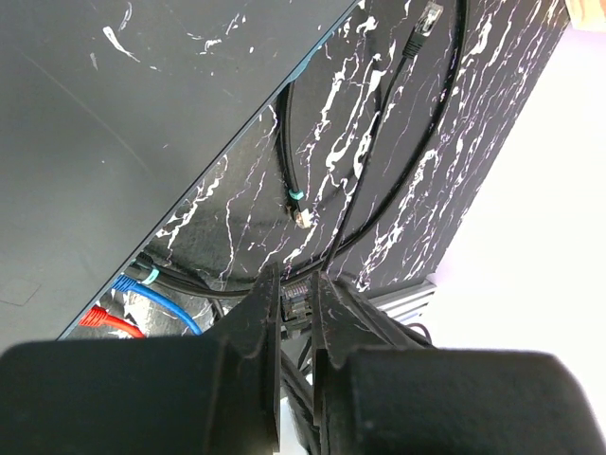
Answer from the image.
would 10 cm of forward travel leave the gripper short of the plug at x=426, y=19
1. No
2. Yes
2

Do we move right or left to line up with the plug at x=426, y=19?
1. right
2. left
1

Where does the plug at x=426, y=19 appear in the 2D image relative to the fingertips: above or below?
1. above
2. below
1

